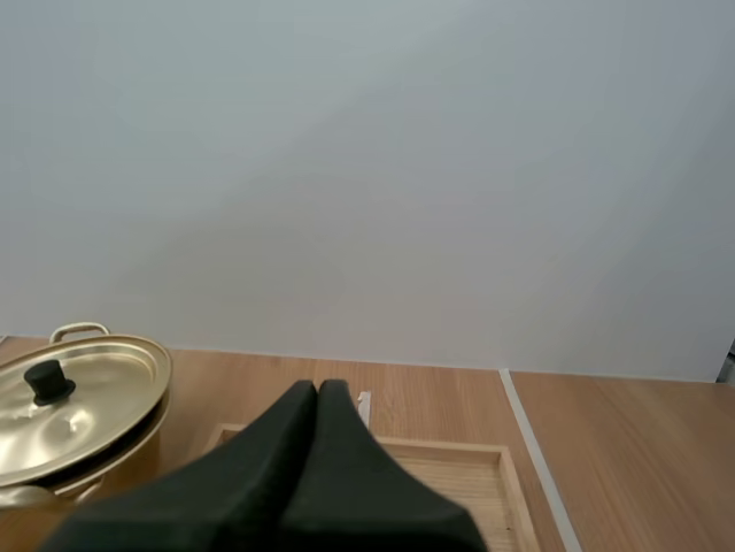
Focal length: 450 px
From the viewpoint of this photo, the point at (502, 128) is 43.2 cm away.
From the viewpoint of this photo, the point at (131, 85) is 42.4 cm away.
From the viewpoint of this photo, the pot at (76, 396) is 34.0 cm away.
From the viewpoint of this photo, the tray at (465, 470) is 39.5 cm away.
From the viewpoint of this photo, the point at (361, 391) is 50.6 cm away.
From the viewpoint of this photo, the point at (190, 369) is 53.5 cm away.
